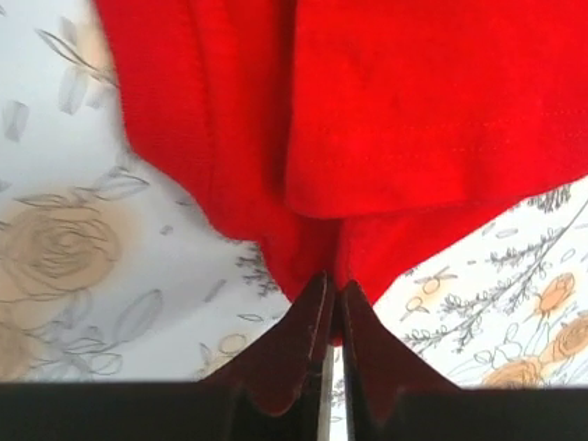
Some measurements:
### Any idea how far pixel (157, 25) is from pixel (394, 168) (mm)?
approx. 67 mm

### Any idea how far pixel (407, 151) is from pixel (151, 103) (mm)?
approx. 65 mm

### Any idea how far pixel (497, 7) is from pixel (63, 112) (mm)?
approx. 106 mm

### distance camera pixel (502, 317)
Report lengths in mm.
approx. 217 mm

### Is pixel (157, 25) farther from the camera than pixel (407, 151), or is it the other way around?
pixel (407, 151)

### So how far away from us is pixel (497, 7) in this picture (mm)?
approx. 134 mm

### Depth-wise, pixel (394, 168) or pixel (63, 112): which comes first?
pixel (63, 112)

